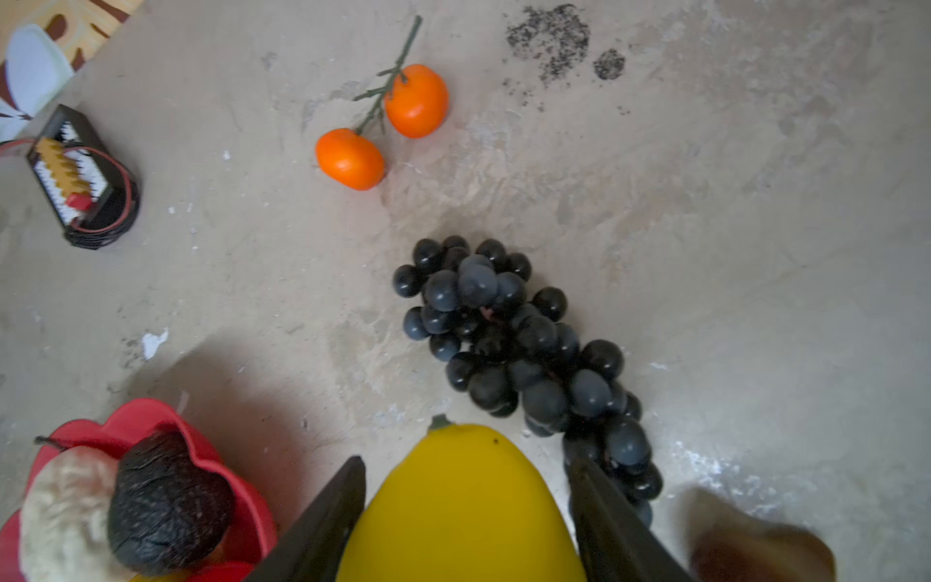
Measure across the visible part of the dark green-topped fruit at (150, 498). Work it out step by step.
True span ~ 7.5 cm
Opposite edges: (118, 465), (206, 555)
Span in the image = sqrt((206 - 118)**2 + (555 - 465)**2) = 126 px
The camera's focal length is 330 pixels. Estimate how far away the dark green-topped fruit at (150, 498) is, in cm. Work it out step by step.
Depth = focal length * true span / span in the image = 330 * 7.5 / 126 = 19.6 cm
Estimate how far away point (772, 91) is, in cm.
18.0
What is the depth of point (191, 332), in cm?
27.1
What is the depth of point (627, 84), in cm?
20.0
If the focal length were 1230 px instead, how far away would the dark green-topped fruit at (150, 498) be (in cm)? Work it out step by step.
Depth = focal length * true span / span in the image = 1230 * 7.5 / 126 = 73.2 cm
